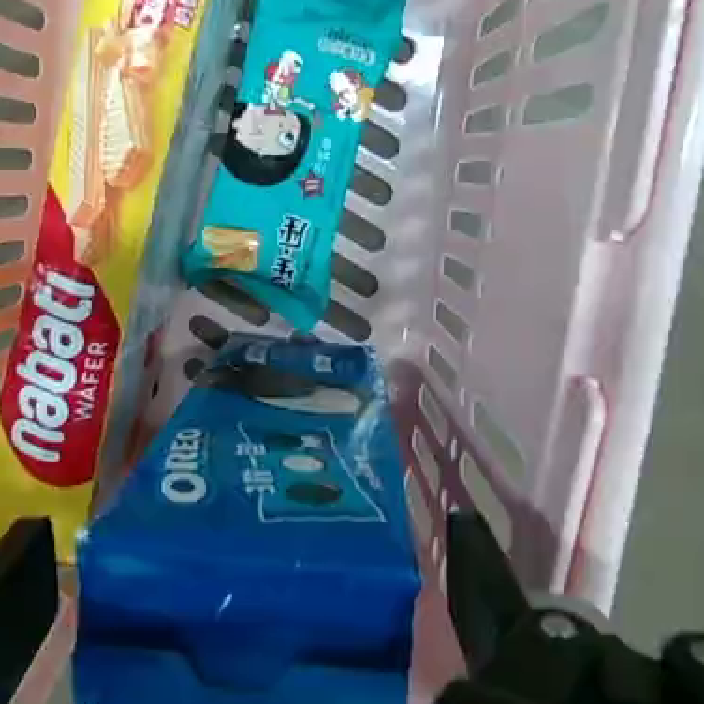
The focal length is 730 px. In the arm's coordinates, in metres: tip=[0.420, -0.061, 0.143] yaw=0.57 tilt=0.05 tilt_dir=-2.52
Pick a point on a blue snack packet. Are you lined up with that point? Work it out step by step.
Blue snack packet: at (259, 542)
Going straight down, the gripper lands at: (256, 524)
Gap right in the image ≈ 0.003 m
Gap up in the image ≈ 0.011 m, after correcting for the viewing angle (in raw pixels, the point is below the landing spot)
Image right, in the arm's axes = (cos(yaw), sin(yaw)) = (cos(0.57), sin(0.57)) = (0.842, 0.540)
Image up, in the arm's axes = (-sin(yaw), cos(yaw)) = (-0.540, 0.842)
Move = gap right × image right + gap up × image up = 0.003 × (0.842, 0.540) + 0.011 × (-0.540, 0.842) = (-0.003, 0.011) m
New position = tip + move = (0.420, -0.061) + (-0.003, 0.011) = (0.417, -0.050) m
Length of the move = √((-0.003)² + 0.011²) = 0.011 m
Lined up (within 0.02 m)? 0.011 < 0.02, so yes
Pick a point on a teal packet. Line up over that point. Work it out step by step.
Teal packet: at (298, 135)
Going straight down, the gripper lands at: (256, 524)
Gap right in the image ≈ 0.005 m
Gap up in the image ≈ 0.089 m
Image right, in the arm's axes = (cos(yaw), sin(yaw)) = (cos(0.57), sin(0.57)) = (0.842, 0.540)
Image up, in the arm's axes = (-sin(yaw), cos(yaw)) = (-0.540, 0.842)
Move = gap right × image right + gap up × image up = 0.005 × (0.842, 0.540) + 0.089 × (-0.540, 0.842) = (-0.044, 0.078) m
New position = tip + move = (0.420, -0.061) + (-0.044, 0.078) = (0.376, 0.017) m
Length of the move = √((-0.044)² + 0.078²) = 0.090 m
Lined up to begin with (within 0.02 m)? 0.090 ≥ 0.02, so no
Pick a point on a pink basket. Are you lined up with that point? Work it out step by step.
Pink basket: at (633, 156)
Going straight down, the gripper lands at: (256, 524)
Gap right in the image ≈ 0.073 m
Gap up in the image ≈ 0.078 m
Image right, in the arm's axes = (cos(yaw), sin(yaw)) = (cos(0.57), sin(0.57)) = (0.842, 0.540)
Image up, in the arm's axes = (-sin(yaw), cos(yaw)) = (-0.540, 0.842)
Move = gap right × image right + gap up × image up = 0.073 × (0.842, 0.540) + 0.078 × (-0.540, 0.842) = (0.019, 0.105) m
New position = tip + move = (0.420, -0.061) + (0.019, 0.105) = (0.439, 0.044) m
Length of the move = √(0.019² + 0.105²) = 0.107 m
Lined up (within 0.02 m)? 0.107 ≥ 0.02, so no
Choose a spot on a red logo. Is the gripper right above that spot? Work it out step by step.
Red logo: at (62, 362)
Going straight down, the gripper lands at: (256, 524)
Gap right in the image ≈ -0.057 m
Gap up in the image ≈ 0.026 m
Image right, in the arm's axes = (cos(yaw), sin(yaw)) = (cos(0.57), sin(0.57)) = (0.842, 0.540)
Image up, in the arm's axes = (-sin(yaw), cos(yaw)) = (-0.540, 0.842)
Move = gap right × image right + gap up × image up = -0.057 × (0.842, 0.540) + 0.026 × (-0.540, 0.842) = (-0.062, -0.009) m
New position = tip + move = (0.420, -0.061) + (-0.062, -0.009) = (0.358, -0.070) m
Length of the move = √((-0.062)² + (-0.009)²) = 0.063 m
Lined up (within 0.02 m)? 0.063 ≥ 0.02, so no
